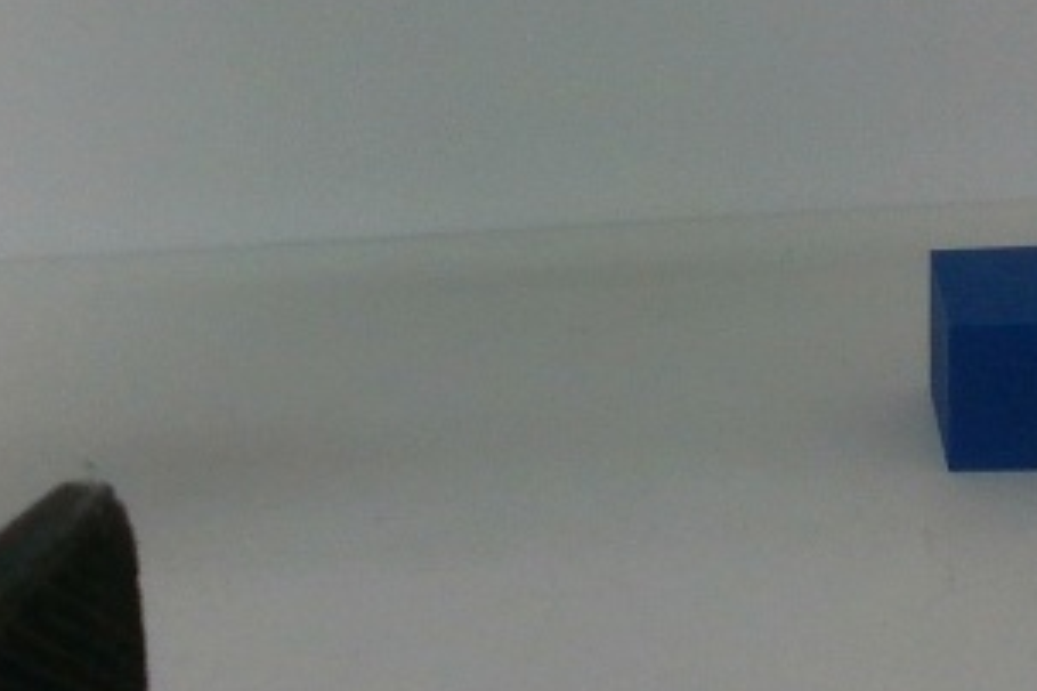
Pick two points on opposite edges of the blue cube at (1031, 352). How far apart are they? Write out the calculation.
Actual size ~ 6.6 cm
Opposite edges: (1031, 248), (1031, 466)
Apparent size = 466 - 248 = 218 px
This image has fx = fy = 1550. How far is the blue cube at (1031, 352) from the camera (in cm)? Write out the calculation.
Depth = focal length * actual size / apparent size = 1550 * 6.6 / 218 = 46.9 cm
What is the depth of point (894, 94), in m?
0.63
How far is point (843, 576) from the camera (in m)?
0.43
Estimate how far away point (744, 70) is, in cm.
63.3
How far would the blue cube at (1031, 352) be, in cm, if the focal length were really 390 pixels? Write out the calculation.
Depth = focal length * actual size / apparent size = 390 * 6.6 / 218 = 11.8 cm
